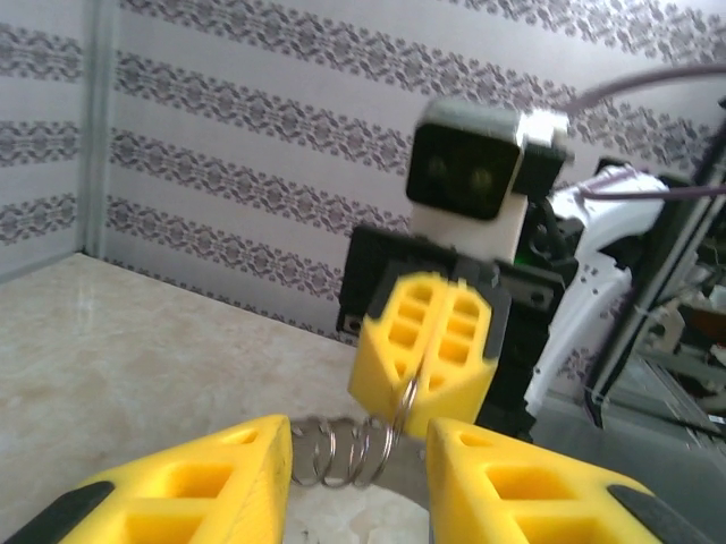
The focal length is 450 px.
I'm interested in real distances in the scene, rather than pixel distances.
The distance from the spot at pixel (233, 237) to the spot at pixel (168, 484) is 823 millimeters.
The estimated depth of the spot at pixel (431, 236) from the camera is 215 millimeters.
The distance from the camera to the spot at pixel (211, 379) minus the distance to the spot at pixel (168, 484) comes out to 555 millimeters.
The camera is separated from the spot at pixel (407, 410) by 140 millimeters.
The spot at pixel (324, 206) lies at roughly 805 millimeters from the camera.
In camera coordinates, the spot at pixel (622, 426) has a depth of 790 millimeters.
The distance from the camera to the spot at pixel (233, 237) comes out to 859 millimeters.
